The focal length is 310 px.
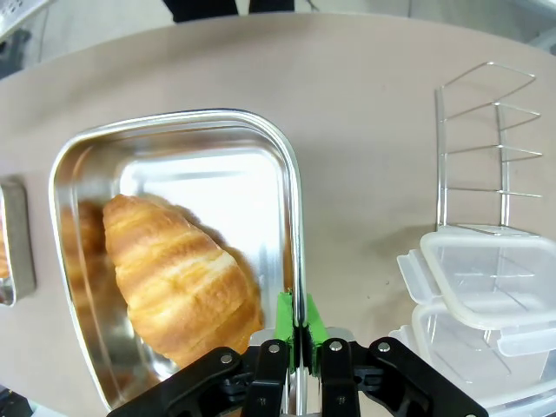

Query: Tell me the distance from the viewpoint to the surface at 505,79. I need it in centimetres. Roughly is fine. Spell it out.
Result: twenty-nine centimetres
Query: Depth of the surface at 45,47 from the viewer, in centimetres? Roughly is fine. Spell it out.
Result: one hundred twenty-six centimetres
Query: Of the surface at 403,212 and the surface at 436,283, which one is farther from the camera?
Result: the surface at 403,212
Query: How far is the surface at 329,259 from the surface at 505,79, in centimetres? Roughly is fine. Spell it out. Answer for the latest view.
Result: thirty-one centimetres
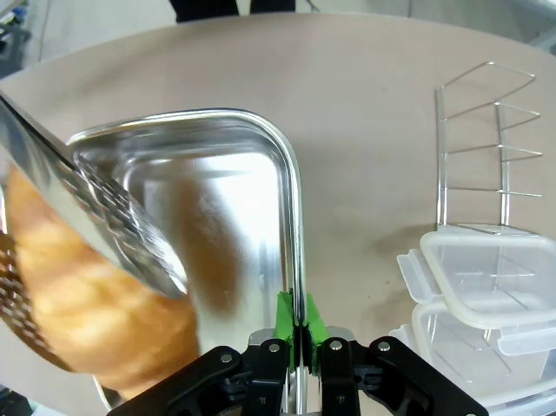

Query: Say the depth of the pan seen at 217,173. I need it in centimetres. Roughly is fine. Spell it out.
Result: twenty-six centimetres
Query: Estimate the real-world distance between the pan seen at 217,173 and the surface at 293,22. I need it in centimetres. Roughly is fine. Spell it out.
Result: twenty centimetres
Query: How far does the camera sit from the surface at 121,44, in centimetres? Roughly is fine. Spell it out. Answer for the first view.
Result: thirty-two centimetres
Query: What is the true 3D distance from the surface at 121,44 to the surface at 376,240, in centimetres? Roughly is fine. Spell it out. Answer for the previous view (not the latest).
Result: thirty-nine centimetres
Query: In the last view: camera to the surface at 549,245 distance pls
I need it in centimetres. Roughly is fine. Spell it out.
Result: twenty-nine centimetres
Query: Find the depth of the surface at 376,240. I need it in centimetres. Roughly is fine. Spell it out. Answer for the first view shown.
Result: thirty-two centimetres
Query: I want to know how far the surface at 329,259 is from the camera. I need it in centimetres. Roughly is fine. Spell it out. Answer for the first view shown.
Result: thirty-three centimetres
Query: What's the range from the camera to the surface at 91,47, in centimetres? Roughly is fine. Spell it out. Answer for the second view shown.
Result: thirty-two centimetres
